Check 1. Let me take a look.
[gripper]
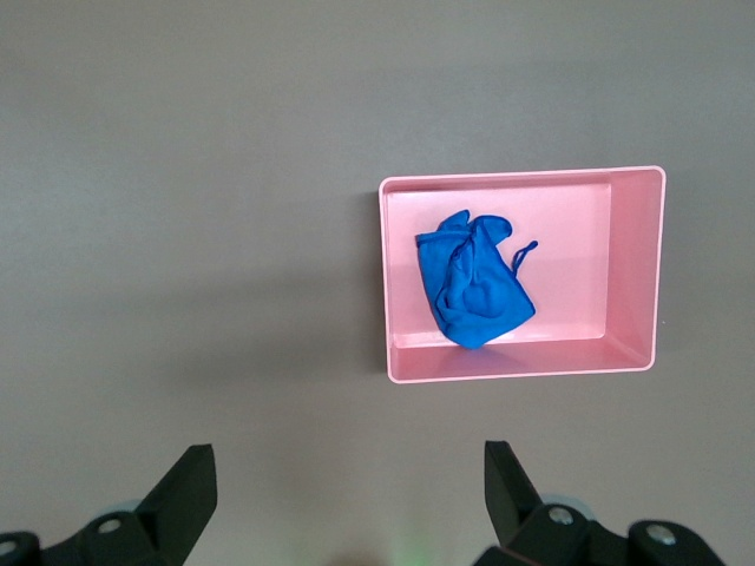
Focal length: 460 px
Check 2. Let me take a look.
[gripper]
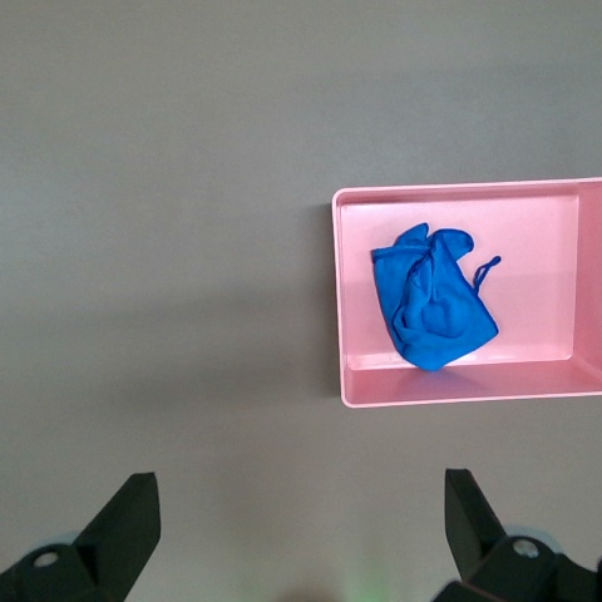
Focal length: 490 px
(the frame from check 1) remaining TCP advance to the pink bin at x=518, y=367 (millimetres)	391
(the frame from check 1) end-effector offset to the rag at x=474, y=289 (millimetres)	right by 137, up by 4 and forward by 428
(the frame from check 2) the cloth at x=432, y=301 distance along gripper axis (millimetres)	428
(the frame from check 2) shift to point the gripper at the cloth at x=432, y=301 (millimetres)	right by 133 and up by 12
